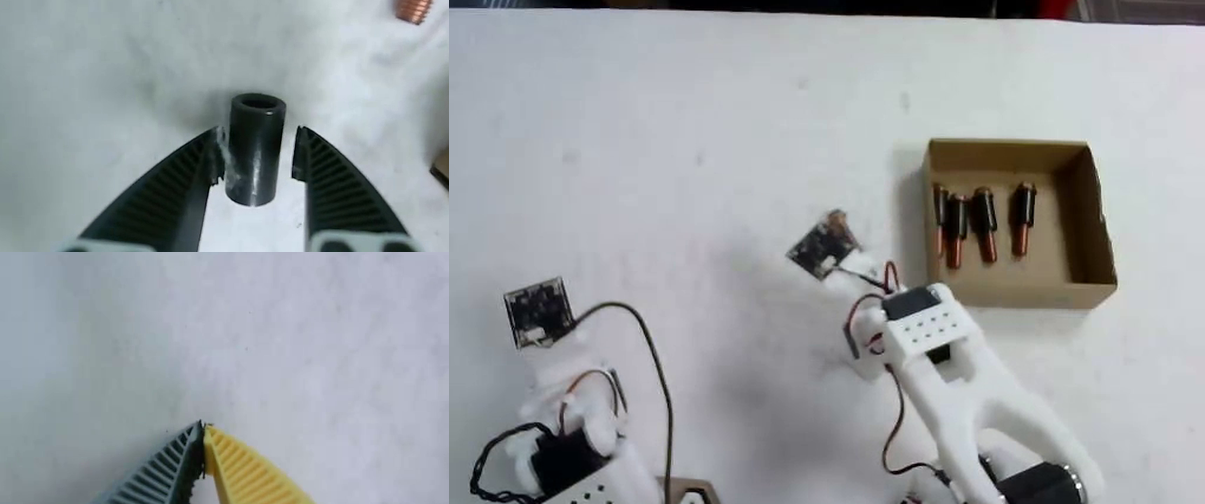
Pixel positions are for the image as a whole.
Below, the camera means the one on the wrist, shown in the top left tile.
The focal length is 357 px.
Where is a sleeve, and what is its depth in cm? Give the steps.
Location: (257, 152)
Opposite edges: (245, 205), (259, 92)
Apparent span = sqrt((259 - 245)^2 + (205 - 92)^2) = 114 px
Physical span ≈ 4.0 cm
Depth = focal length * physical span / apparent span = 357 * 4.0 / 114 = 12.5 cm
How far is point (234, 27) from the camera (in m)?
0.122
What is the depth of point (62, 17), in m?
0.120
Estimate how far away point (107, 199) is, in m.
0.150
